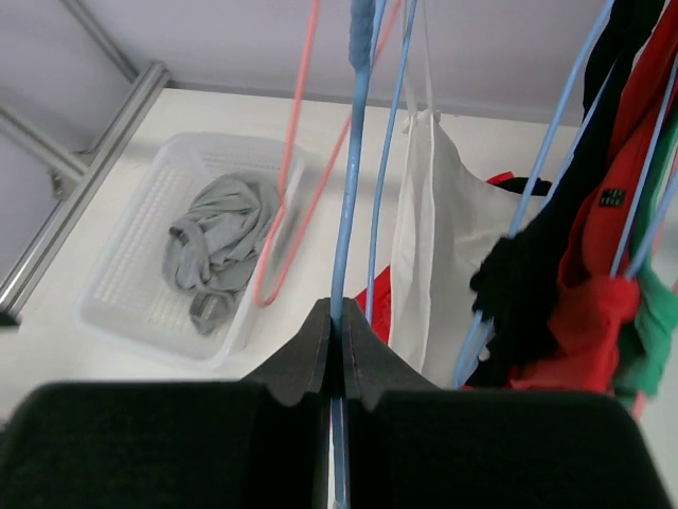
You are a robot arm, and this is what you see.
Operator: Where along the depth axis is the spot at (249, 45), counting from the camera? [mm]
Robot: That's 765mm.
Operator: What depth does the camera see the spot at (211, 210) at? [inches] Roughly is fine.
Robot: The depth is 26in.
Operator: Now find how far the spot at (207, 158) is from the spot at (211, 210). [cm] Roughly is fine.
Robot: 11cm or so.
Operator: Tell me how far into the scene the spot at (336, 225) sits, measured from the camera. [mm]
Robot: The spot at (336, 225) sits about 668mm away.
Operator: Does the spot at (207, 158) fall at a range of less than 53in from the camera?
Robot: yes
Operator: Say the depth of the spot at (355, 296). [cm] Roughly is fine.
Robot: 61cm or so.
